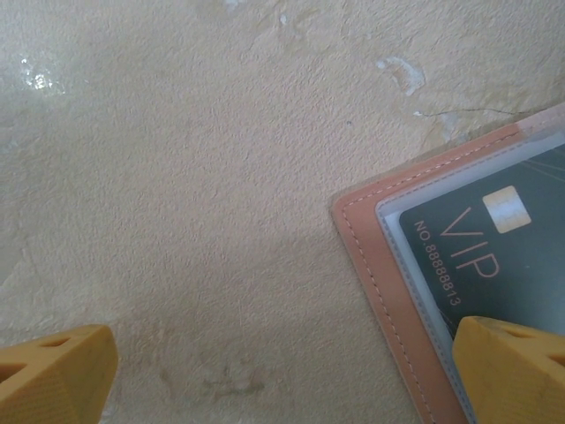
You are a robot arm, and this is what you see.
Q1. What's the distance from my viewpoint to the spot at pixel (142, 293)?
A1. It's 10.5cm away.

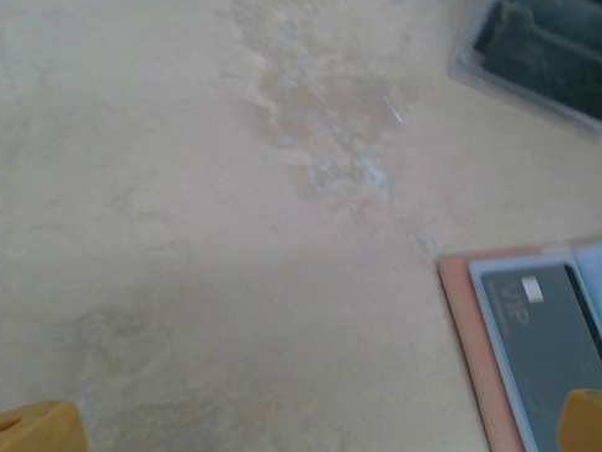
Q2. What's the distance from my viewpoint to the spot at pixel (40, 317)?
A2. It's 19.0cm away.

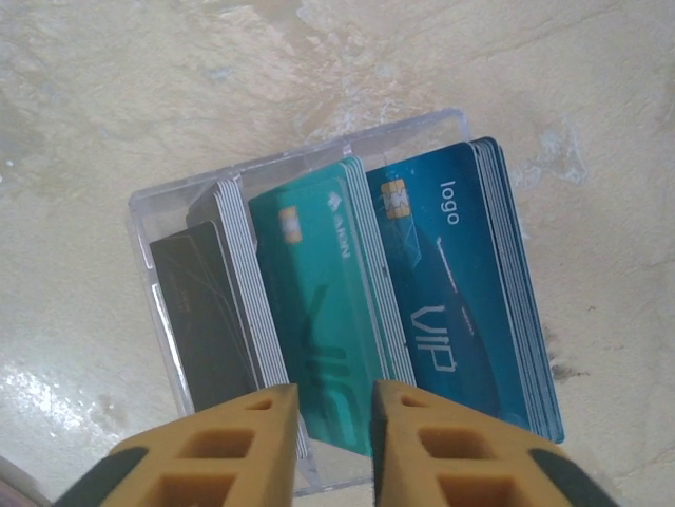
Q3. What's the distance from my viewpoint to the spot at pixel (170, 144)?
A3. It's 16.8cm away.

